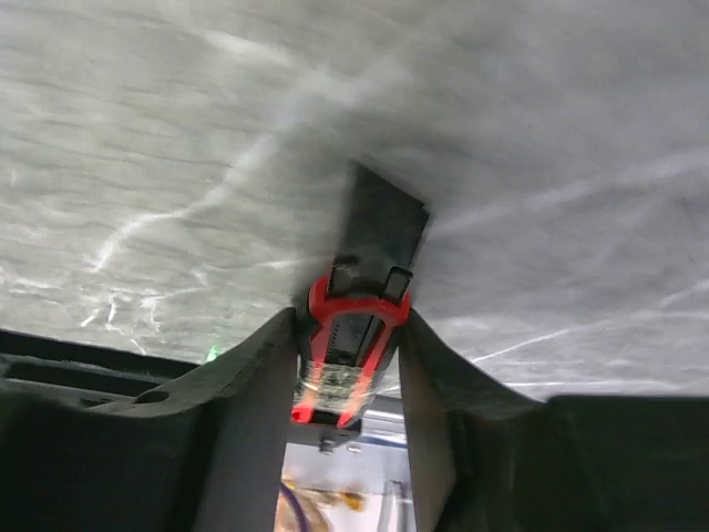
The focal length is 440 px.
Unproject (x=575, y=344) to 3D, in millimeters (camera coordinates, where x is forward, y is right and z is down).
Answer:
(163, 80, 30)

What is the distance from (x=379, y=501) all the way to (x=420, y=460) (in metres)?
0.794

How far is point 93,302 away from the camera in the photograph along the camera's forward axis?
161 millimetres

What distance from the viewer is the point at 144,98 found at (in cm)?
8.2

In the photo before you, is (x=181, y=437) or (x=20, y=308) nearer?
(x=181, y=437)

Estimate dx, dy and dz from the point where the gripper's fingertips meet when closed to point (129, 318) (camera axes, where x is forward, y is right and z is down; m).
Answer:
(0.023, -0.088, 0.003)

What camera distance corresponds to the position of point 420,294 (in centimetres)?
13.9

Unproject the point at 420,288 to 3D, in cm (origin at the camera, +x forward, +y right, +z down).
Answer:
(13.6, 1.8, 0.8)

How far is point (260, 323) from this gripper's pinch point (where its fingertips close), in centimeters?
3.8

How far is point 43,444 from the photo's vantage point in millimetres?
35

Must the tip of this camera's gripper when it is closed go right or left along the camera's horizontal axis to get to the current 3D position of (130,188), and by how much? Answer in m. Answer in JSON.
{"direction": "left", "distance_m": 0.051}

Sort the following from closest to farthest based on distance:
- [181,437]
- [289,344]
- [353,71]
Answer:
[181,437]
[353,71]
[289,344]

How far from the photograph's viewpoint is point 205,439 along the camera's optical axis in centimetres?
6.1

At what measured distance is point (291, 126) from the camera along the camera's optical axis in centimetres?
8.6

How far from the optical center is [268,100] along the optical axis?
81mm

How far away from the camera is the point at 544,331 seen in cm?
15.7

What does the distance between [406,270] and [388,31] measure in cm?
6.2

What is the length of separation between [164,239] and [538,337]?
132mm

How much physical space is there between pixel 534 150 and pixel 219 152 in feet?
0.214

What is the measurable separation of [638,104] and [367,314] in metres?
0.079

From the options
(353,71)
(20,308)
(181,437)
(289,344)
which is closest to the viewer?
(181,437)

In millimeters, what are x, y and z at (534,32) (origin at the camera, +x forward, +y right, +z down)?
(67, 27, -36)

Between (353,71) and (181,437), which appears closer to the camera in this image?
(181,437)

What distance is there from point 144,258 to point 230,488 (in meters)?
0.084

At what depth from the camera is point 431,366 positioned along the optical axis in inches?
3.69

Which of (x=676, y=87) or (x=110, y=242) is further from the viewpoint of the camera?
(x=110, y=242)

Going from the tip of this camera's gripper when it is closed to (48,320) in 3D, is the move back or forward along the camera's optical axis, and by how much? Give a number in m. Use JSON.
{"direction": "forward", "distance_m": 0.031}
